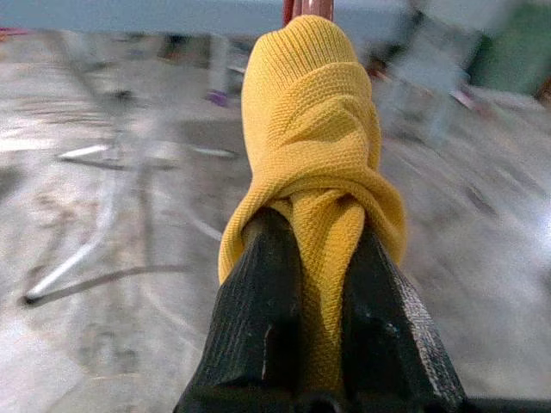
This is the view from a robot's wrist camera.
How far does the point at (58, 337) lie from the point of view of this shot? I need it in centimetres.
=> approx. 80.7 centimetres
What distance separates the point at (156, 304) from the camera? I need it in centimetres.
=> approx. 89.0 centimetres
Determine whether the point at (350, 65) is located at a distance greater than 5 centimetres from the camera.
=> yes
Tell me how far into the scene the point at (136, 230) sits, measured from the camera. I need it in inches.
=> approx. 40.7 inches
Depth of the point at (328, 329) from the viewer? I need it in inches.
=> approx. 2.4 inches
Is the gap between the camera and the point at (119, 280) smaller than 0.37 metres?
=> no
